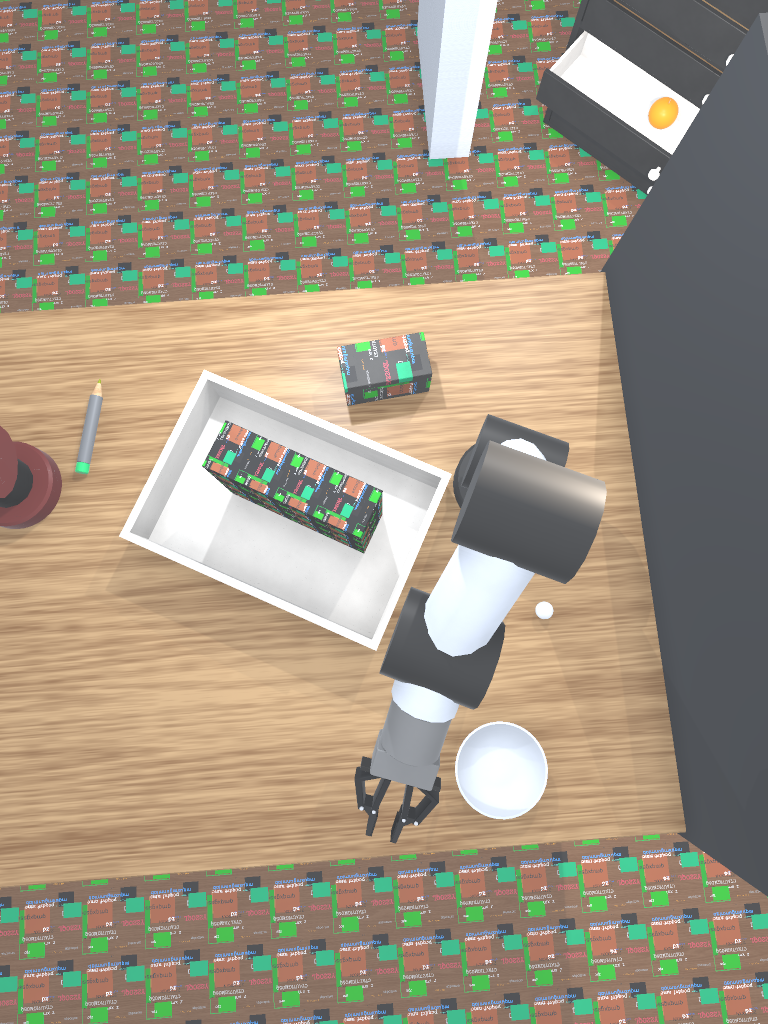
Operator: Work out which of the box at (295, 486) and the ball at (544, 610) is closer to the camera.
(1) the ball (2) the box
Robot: 2
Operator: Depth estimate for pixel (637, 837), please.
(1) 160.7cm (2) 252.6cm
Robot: 1
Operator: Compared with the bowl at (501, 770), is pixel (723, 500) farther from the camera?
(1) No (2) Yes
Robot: 1
